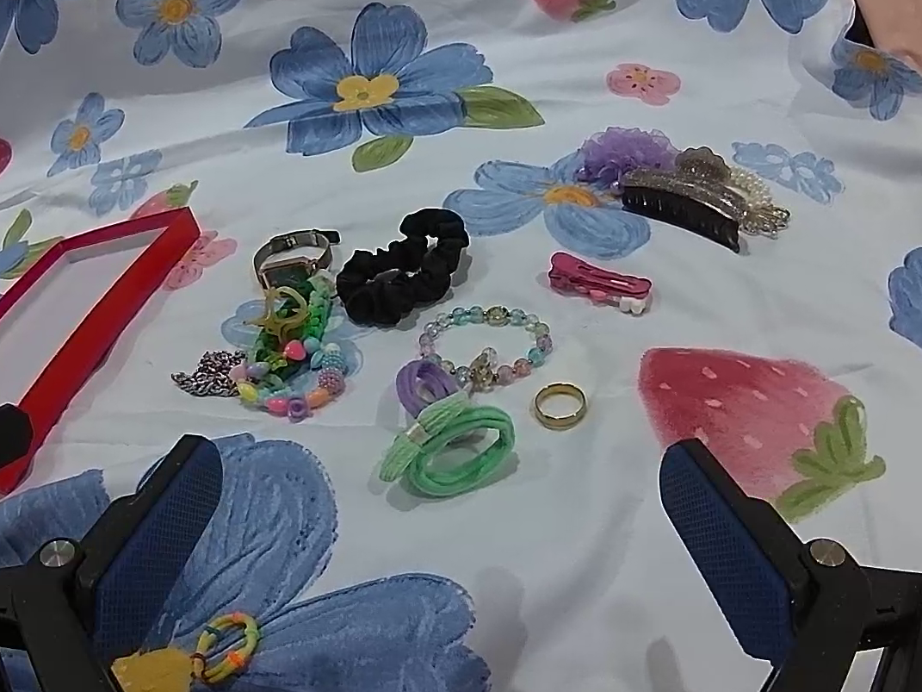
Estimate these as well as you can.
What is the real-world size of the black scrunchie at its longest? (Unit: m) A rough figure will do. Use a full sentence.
Taking its longest dimension, the black scrunchie measures about 0.09m.
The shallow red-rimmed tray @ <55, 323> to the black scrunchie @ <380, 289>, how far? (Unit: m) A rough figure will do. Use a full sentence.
The real-world distance between the shallow red-rimmed tray @ <55, 323> and the black scrunchie @ <380, 289> is approximately 0.31m.
